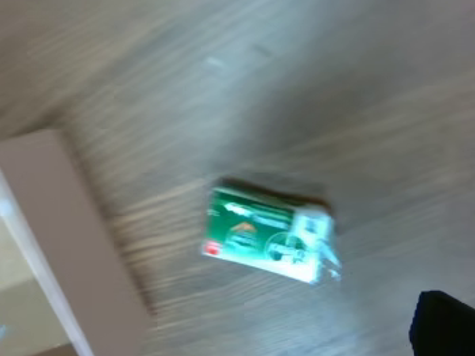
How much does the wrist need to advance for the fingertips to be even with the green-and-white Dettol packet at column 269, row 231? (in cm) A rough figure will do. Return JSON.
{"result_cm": 20}
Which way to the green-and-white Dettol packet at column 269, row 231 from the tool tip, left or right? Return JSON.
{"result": "right"}
